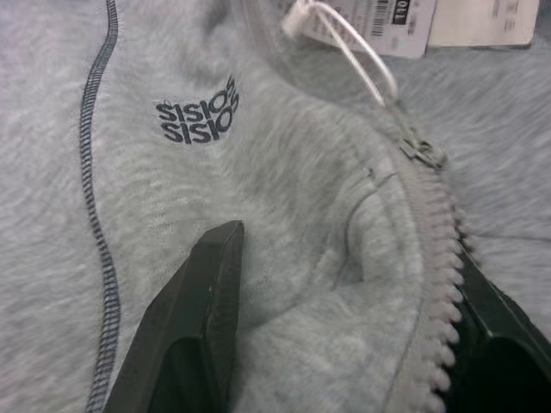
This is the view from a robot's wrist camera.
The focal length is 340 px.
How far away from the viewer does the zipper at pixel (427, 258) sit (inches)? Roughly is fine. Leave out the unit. 3
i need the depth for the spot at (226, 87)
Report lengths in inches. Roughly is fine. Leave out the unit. 5
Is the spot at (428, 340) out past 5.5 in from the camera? no
